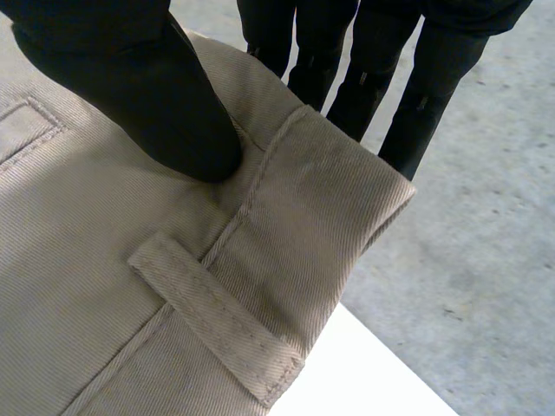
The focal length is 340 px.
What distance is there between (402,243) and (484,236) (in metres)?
0.114

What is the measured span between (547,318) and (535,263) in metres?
0.079

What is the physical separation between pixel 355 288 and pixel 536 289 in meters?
0.252

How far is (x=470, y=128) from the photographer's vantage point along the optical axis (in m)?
0.501

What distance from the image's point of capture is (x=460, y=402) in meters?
0.514

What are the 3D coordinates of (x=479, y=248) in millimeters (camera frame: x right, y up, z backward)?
(304, -64, -501)

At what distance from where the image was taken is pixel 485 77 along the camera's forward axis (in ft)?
1.618

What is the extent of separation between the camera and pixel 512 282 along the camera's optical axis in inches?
19.23

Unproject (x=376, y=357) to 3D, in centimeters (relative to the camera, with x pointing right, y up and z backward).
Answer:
(14.6, -21.7, -48.5)

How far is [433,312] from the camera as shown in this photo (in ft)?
1.721

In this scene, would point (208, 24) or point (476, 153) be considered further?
point (208, 24)

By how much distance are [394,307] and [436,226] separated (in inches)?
5.66

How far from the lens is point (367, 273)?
21.87 inches

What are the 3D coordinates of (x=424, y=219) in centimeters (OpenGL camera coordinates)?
(23.1, -2.2, -52.5)

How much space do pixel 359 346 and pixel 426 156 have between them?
29.9 centimetres

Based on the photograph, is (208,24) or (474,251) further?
(208,24)

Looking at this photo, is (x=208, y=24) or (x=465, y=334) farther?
(x=208, y=24)

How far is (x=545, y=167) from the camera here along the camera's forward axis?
47.1 cm

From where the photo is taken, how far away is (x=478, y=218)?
0.501 m

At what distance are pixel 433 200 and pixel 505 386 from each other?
290mm

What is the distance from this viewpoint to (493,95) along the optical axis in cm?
49.0
